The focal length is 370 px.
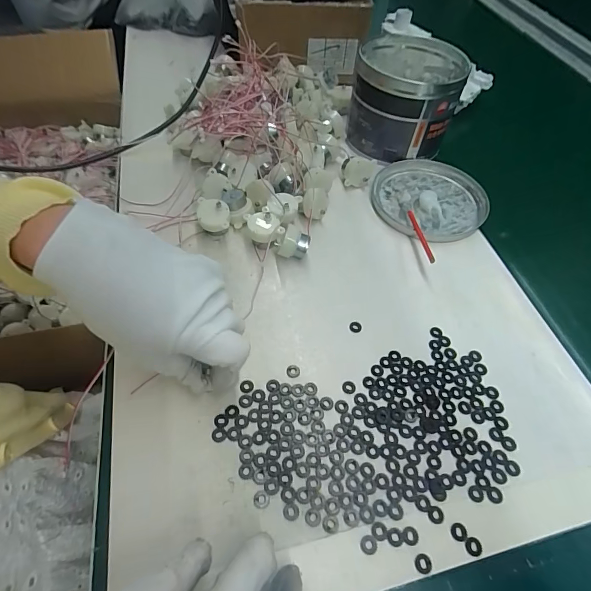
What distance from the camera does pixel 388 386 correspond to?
29.9 cm

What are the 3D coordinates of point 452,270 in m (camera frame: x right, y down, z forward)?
(0.161, -0.025, 0.380)

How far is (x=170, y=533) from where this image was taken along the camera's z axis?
230 mm

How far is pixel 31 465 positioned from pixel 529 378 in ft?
1.240

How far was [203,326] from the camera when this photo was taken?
23.3cm

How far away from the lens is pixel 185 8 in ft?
2.070

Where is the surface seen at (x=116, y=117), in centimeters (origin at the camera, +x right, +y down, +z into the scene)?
(-30.4, -30.2, 63.8)

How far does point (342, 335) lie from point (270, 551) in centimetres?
17.2

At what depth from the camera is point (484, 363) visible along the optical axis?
31.5 centimetres

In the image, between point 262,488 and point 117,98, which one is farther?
point 117,98

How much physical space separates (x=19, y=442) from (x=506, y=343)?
1.234 feet

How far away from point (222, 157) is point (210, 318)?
239mm

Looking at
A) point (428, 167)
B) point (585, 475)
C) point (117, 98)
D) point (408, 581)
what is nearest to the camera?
point (408, 581)

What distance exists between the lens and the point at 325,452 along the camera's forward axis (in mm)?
266

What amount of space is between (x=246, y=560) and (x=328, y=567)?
0.062 meters

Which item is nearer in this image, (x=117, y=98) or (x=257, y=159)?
(x=257, y=159)

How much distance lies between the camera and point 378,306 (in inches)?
13.66

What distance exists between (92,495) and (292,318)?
0.720ft

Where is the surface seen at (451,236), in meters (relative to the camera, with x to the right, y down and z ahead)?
(0.171, -0.064, 0.406)

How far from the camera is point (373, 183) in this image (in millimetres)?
446

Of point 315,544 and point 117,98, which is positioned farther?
point 117,98

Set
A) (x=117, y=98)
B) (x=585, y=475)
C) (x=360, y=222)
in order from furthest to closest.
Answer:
(x=117, y=98)
(x=360, y=222)
(x=585, y=475)

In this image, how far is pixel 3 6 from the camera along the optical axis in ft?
3.575
